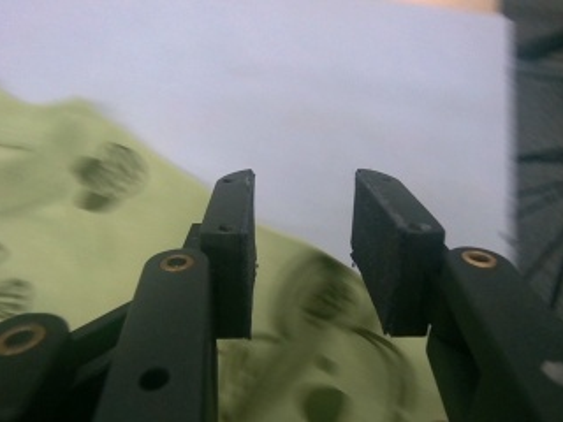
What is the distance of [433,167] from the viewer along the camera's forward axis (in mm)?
161

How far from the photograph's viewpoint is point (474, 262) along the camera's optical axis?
74 mm

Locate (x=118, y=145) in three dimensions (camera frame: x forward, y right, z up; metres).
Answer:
(0.169, -0.072, 0.029)

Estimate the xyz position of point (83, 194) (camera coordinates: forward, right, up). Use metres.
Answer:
(0.159, -0.083, 0.007)

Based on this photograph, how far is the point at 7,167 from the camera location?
168 millimetres

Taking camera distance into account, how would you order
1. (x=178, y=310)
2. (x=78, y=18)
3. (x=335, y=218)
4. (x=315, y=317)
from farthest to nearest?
1. (x=78, y=18)
2. (x=335, y=218)
3. (x=315, y=317)
4. (x=178, y=310)

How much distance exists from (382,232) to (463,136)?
0.340 ft

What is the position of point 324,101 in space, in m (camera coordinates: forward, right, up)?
(0.178, 0.020, 0.051)

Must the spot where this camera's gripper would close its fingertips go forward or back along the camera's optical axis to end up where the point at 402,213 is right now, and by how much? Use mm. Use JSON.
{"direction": "back", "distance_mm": 27}

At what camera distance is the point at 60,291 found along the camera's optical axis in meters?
0.13

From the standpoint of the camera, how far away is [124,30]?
20.3 cm

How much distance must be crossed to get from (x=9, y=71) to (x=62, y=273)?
125 millimetres

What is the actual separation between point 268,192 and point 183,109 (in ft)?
0.20

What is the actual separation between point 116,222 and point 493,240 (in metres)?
0.14

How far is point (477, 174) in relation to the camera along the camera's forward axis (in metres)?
0.16

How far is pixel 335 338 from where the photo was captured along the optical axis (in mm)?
120

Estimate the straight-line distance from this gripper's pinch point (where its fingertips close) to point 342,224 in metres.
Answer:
0.04

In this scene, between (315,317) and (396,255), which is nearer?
(396,255)

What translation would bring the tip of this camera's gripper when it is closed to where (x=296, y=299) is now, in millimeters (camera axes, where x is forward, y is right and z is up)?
(17, -3, -24)

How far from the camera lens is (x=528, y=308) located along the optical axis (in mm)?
62

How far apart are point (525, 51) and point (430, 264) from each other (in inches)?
47.84

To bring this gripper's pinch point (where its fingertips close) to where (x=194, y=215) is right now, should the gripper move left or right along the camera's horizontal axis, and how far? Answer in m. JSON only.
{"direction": "left", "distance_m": 0.041}

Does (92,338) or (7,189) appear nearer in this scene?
(92,338)

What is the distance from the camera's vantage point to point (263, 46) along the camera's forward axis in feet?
0.64

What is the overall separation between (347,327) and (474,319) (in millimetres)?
63

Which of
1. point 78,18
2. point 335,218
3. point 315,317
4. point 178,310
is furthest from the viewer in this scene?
point 78,18

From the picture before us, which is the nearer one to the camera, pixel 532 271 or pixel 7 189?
pixel 7 189
